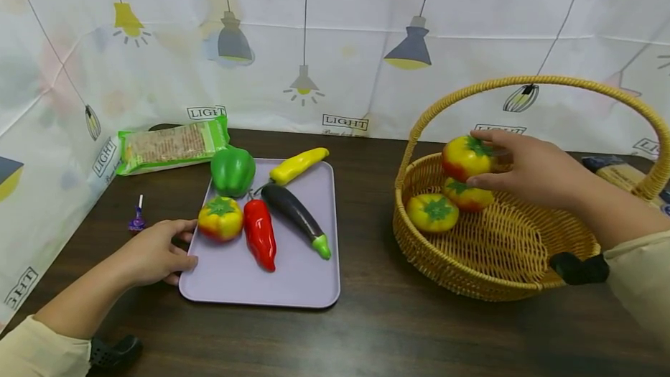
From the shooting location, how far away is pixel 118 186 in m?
0.61

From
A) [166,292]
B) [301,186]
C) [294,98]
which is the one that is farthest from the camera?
[294,98]

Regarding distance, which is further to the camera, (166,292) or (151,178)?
(151,178)

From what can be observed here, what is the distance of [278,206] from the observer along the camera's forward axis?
1.826 feet

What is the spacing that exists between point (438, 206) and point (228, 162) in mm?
329

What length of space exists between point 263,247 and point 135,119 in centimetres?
46.0

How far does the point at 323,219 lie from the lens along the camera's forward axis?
554 millimetres

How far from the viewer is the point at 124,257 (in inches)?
15.58

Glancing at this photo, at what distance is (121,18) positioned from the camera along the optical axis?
550mm

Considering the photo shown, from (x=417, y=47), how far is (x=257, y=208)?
0.38 meters

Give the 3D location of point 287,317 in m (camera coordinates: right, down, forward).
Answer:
(-0.062, 0.184, 0.462)

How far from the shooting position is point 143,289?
1.495ft

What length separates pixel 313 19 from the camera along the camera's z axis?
540 millimetres

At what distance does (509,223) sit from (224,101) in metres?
0.57

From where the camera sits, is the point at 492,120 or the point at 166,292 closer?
the point at 166,292

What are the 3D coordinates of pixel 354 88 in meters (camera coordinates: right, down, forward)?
(0.035, -0.203, 0.648)

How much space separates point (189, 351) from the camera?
418mm

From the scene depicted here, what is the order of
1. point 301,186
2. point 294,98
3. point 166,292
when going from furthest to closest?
point 294,98, point 301,186, point 166,292

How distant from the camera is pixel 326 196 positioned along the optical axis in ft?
1.96

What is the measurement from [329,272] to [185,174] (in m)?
0.34

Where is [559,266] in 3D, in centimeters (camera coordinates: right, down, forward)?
(22.5, 8.7, 40.2)

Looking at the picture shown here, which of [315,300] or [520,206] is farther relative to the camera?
[520,206]

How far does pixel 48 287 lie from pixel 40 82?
31.4 cm
